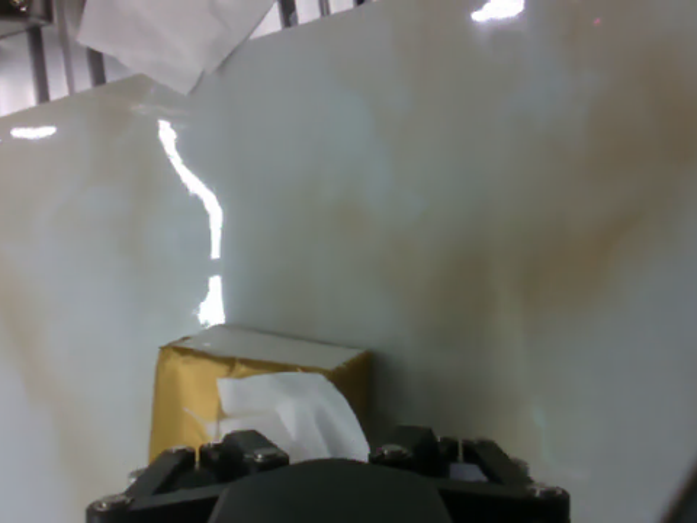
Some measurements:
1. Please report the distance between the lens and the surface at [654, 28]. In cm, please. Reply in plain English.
The distance between the lens and the surface at [654, 28] is 28.5 centimeters.
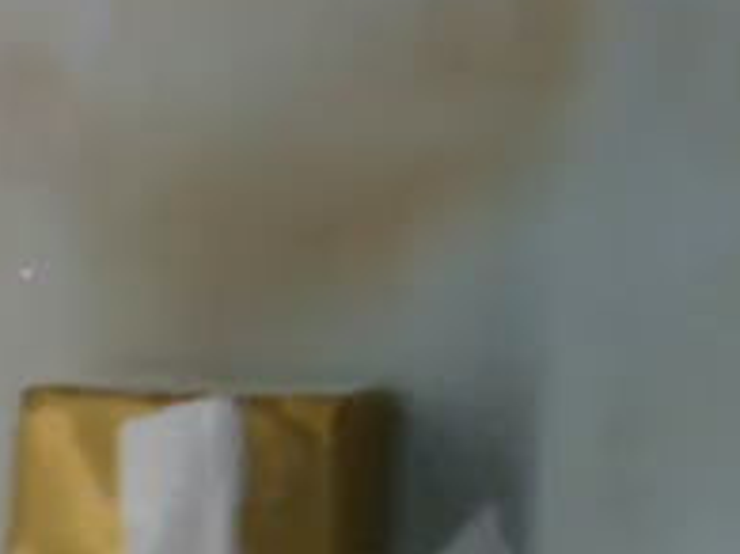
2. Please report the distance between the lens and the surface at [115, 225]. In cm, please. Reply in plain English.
The distance between the lens and the surface at [115, 225] is 50.4 centimeters.
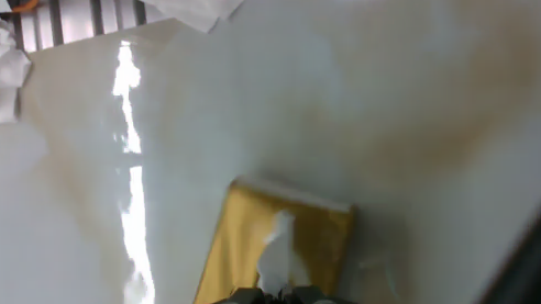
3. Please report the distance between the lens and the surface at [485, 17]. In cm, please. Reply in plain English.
The distance between the lens and the surface at [485, 17] is 35.2 centimeters.
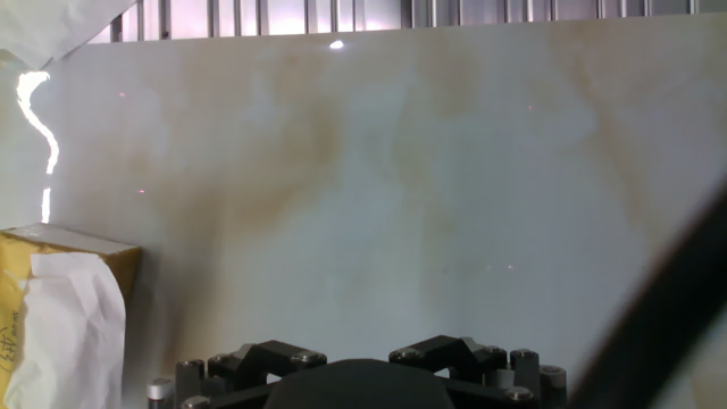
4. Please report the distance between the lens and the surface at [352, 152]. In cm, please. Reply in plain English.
The distance between the lens and the surface at [352, 152] is 42.5 centimeters.
